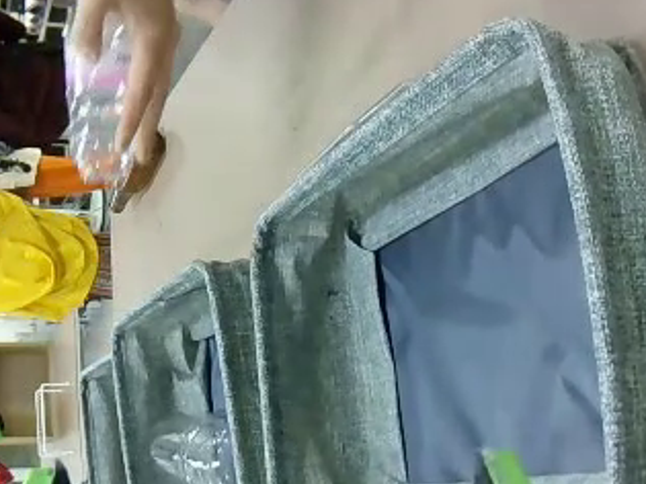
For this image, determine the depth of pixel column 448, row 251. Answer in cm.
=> It's 43.7 centimetres away.
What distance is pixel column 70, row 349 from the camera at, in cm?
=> Roughly 247.2 centimetres from the viewpoint.
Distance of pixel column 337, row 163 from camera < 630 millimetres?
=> Yep
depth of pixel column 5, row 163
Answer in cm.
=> About 222.7 centimetres from the camera.
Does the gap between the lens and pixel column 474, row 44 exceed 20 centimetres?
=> Yep
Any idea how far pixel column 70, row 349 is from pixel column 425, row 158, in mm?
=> About 2306 millimetres, straight-line.
